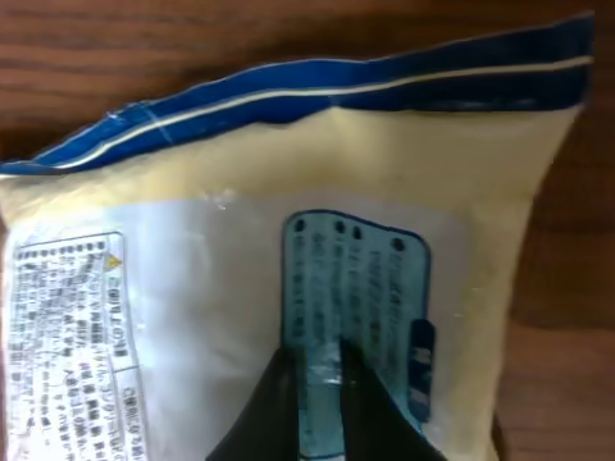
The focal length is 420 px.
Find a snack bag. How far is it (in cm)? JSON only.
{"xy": [218, 167], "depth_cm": 10.1}
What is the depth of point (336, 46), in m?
0.105
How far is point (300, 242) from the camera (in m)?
0.102
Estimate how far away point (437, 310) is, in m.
0.101
